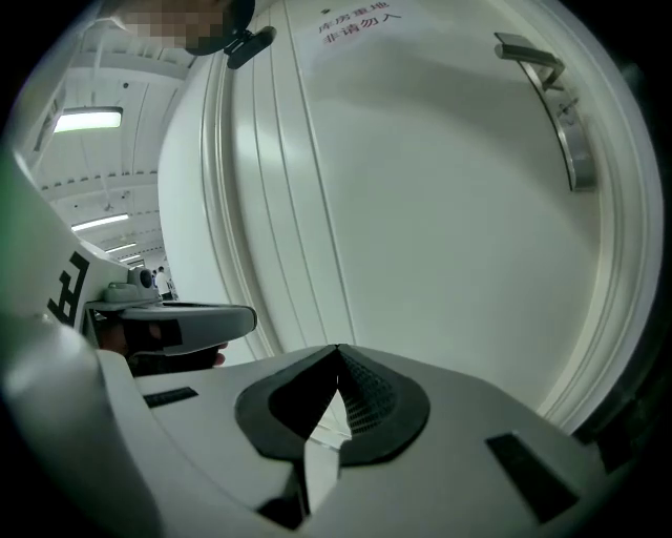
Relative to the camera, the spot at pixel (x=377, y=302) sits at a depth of 27.9 centimetres.
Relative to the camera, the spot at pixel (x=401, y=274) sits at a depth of 24.6 centimetres.
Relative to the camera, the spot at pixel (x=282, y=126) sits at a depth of 26.8 centimetres.
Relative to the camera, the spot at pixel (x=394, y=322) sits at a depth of 27.4 centimetres.
